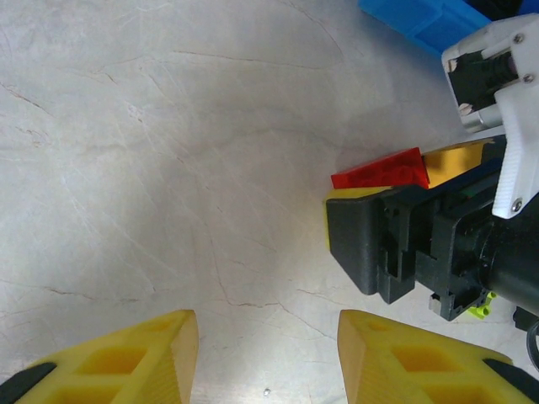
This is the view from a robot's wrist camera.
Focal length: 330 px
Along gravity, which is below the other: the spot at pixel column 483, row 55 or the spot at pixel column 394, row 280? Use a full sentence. The one that's lower is the spot at pixel column 394, row 280.
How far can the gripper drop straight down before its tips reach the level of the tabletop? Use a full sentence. The fingertips are 4.8 inches off the tabletop.
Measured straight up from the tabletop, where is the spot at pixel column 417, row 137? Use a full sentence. The spot at pixel column 417, row 137 is 0.0 inches above the tabletop.
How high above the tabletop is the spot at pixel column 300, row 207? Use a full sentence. Relative to the tabletop, the height of the spot at pixel column 300, row 207 is 0.0 inches.
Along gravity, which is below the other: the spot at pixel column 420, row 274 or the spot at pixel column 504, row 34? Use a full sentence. Of the spot at pixel column 420, row 274 and the spot at pixel column 504, row 34, the spot at pixel column 420, row 274 is lower.
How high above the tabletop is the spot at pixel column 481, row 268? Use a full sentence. Relative to the tabletop, the height of the spot at pixel column 481, row 268 is 3.9 inches.
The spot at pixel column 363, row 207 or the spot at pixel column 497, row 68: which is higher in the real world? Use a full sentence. The one that's higher is the spot at pixel column 497, row 68.
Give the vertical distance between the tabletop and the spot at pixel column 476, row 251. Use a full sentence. The spot at pixel column 476, row 251 is 3.9 inches above the tabletop.
